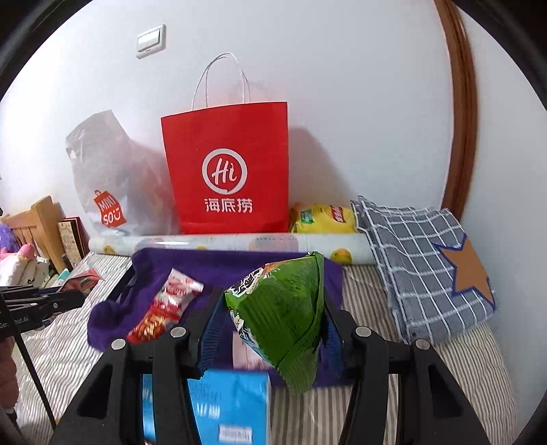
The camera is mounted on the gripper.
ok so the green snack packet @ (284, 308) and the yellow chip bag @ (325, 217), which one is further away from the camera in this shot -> yellow chip bag
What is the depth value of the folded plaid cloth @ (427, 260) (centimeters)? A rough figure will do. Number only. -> 30
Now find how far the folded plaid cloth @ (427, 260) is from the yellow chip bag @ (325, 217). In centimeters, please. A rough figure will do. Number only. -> 23
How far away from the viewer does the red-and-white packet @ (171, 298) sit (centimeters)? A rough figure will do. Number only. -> 28
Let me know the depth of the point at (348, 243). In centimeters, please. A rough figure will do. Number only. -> 36
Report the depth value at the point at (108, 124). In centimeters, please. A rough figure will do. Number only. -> 28
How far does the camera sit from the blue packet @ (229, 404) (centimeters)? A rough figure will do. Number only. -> 13
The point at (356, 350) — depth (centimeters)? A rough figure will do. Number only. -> 7
